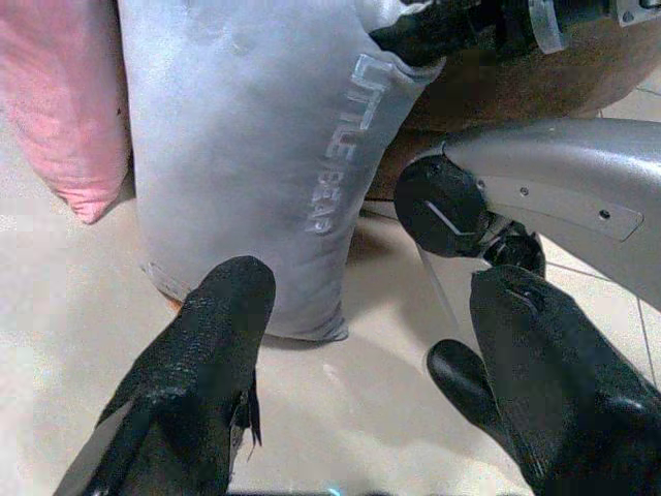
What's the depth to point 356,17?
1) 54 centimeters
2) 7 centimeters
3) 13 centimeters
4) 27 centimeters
4
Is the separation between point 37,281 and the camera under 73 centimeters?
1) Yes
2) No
1
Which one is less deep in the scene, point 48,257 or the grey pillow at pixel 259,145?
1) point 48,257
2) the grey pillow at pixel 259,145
2
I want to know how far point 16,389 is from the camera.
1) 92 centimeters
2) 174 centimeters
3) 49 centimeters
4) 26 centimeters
3
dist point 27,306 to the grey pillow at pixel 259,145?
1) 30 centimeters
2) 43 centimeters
2
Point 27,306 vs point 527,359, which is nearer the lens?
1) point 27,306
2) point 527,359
2
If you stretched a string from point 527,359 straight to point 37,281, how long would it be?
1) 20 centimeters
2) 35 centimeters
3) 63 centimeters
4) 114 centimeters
3
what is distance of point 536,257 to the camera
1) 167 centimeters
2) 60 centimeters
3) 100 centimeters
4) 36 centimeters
4
